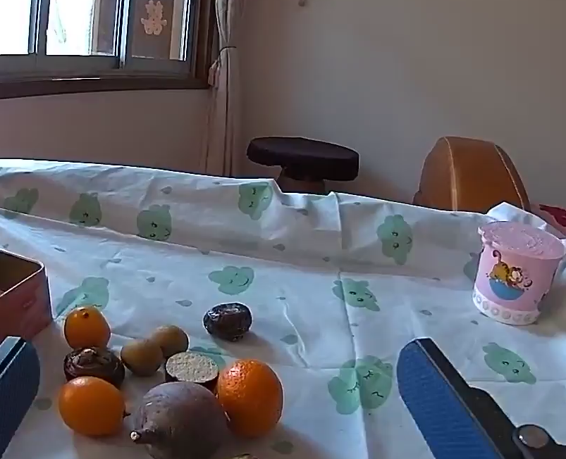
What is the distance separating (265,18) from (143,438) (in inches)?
106.59

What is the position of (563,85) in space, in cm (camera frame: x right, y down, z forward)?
(166.2, -79.5, 202.5)

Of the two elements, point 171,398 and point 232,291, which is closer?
point 171,398

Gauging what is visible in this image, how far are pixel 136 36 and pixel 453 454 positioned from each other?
2219 mm

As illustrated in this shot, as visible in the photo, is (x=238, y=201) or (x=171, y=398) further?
(x=238, y=201)

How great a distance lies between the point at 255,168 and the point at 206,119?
0.423 meters

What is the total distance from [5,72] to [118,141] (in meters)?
0.667

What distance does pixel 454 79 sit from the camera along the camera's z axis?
2250 millimetres

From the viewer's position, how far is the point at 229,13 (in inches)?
87.08

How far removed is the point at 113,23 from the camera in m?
1.751

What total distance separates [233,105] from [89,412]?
2394 mm

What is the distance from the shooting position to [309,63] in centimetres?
249.2

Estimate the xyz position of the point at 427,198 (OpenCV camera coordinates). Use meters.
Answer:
(0.620, -0.125, 1.776)

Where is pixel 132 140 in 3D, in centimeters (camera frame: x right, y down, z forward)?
(-69.8, -42.0, 191.5)

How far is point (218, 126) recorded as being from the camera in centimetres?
244.0

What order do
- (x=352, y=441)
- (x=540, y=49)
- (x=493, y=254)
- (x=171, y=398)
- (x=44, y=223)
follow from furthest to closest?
1. (x=540, y=49)
2. (x=44, y=223)
3. (x=493, y=254)
4. (x=352, y=441)
5. (x=171, y=398)

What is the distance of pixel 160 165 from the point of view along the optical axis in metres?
2.158

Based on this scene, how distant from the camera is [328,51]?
2440 millimetres

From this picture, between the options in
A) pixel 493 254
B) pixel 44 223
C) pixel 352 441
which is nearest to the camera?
pixel 352 441

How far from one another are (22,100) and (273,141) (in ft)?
4.478

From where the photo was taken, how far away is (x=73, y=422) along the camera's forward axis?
0.662 ft

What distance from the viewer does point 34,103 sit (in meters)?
1.323

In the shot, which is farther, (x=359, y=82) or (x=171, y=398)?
(x=359, y=82)
